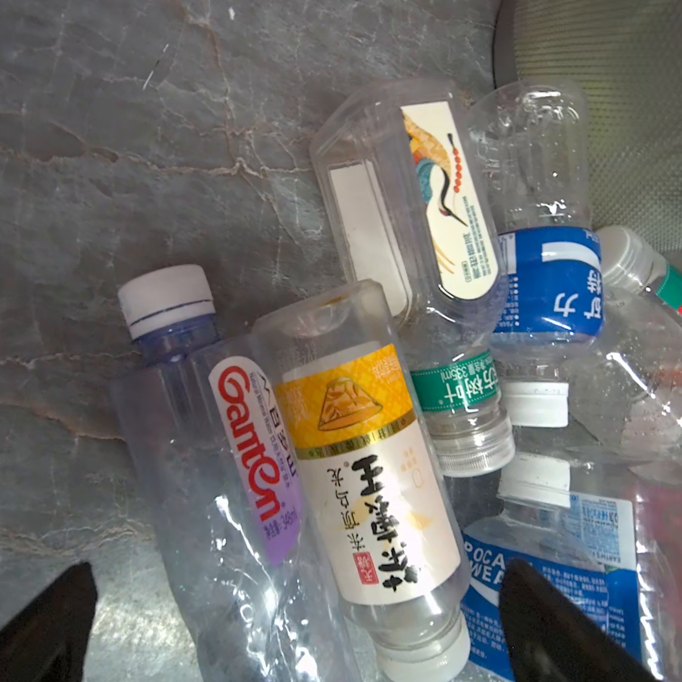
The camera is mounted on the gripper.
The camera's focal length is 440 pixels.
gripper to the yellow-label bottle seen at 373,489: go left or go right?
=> right
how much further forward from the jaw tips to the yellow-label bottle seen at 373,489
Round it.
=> about 6 cm
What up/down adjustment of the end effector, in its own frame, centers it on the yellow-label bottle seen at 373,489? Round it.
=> 3 cm down
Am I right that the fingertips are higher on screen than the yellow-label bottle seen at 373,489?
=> no
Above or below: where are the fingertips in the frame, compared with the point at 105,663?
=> above
